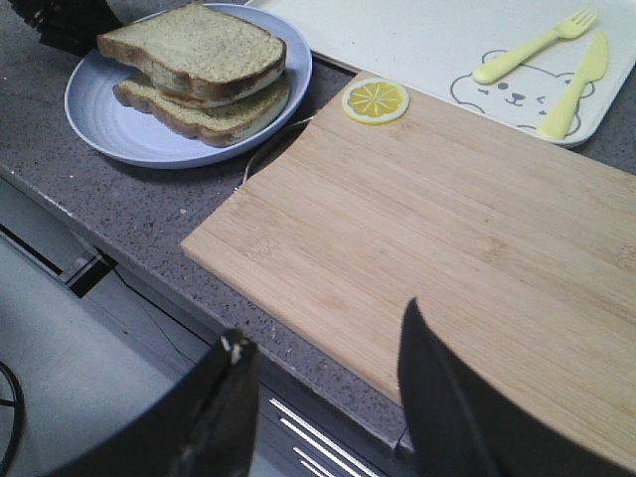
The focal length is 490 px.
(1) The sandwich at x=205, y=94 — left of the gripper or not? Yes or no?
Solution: yes
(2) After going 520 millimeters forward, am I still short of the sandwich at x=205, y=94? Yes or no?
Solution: no
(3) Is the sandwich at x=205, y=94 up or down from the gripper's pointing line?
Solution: up
